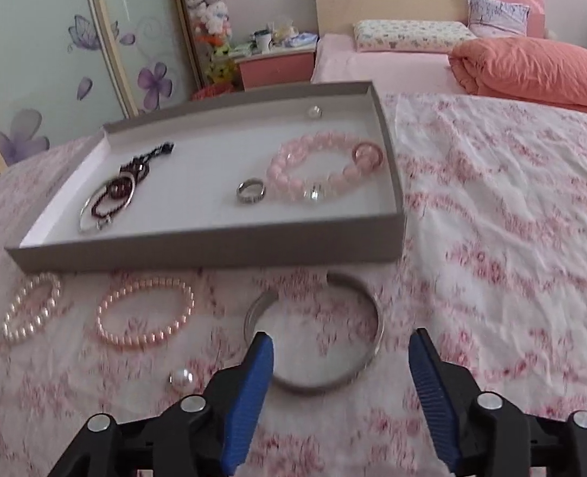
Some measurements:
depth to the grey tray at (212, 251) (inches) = 7.3
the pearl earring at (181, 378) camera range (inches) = 5.6
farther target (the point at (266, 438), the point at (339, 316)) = point at (339, 316)
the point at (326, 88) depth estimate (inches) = 12.2
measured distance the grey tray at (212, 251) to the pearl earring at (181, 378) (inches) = 2.8
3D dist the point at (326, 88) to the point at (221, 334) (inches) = 10.0
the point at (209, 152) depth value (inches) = 11.9
